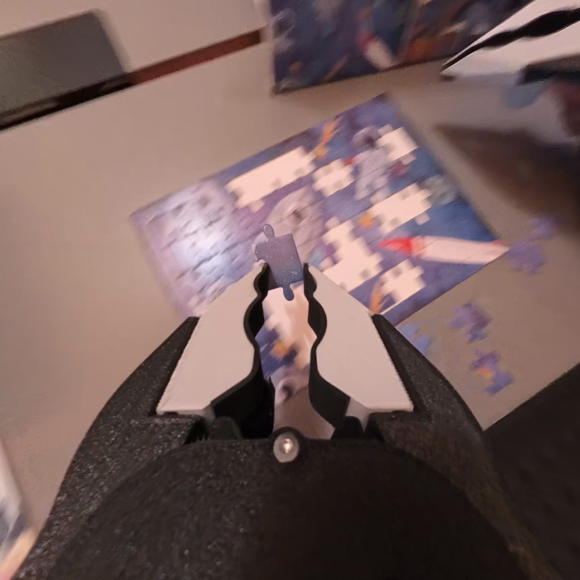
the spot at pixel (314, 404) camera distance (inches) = 3.1
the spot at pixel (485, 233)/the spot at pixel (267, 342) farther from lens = spot at pixel (485, 233)
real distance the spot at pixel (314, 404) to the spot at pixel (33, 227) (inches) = 11.6
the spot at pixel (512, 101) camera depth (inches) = 8.9
